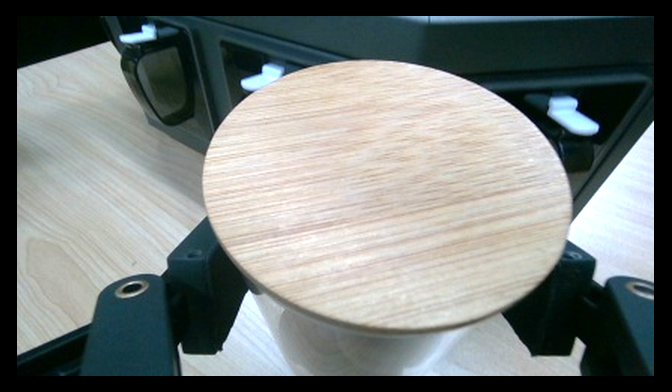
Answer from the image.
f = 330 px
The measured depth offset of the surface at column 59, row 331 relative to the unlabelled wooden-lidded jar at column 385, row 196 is 112 millimeters.
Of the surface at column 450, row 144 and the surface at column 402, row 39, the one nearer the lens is the surface at column 450, row 144.
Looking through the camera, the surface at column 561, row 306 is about 69 millimeters away.
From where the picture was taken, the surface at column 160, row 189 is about 253 millimeters away.
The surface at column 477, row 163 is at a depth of 67 millimeters.
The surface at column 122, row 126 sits 318 millimeters from the camera.
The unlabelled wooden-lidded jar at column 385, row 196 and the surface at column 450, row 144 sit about 21 millimeters from each other.
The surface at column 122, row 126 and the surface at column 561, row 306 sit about 369 millimeters from each other.
